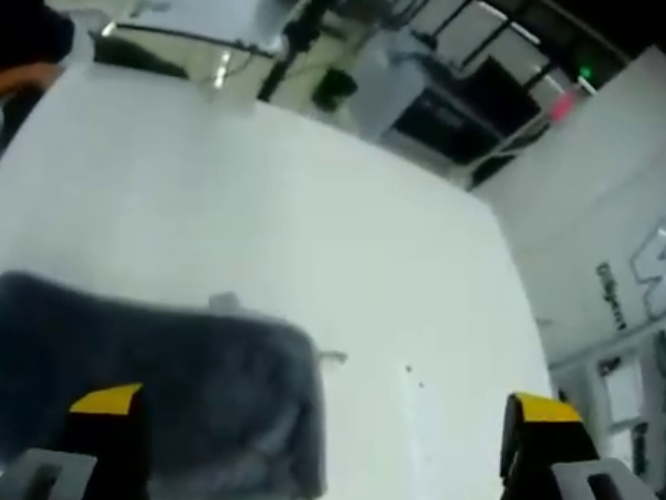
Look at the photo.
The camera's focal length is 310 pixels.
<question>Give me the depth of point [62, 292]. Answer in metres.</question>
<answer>Depth: 0.202 metres.</answer>
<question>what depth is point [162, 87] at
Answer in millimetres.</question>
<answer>Close to 403 millimetres.</answer>
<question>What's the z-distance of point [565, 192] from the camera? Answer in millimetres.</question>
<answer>Point [565, 192] sits about 1869 millimetres away.</answer>
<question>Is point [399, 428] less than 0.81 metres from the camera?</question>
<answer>Yes</answer>
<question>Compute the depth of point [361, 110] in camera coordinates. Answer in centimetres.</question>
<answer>It's about 221.2 centimetres away.</answer>
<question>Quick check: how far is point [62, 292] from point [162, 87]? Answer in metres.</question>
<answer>They're about 0.369 metres apart.</answer>
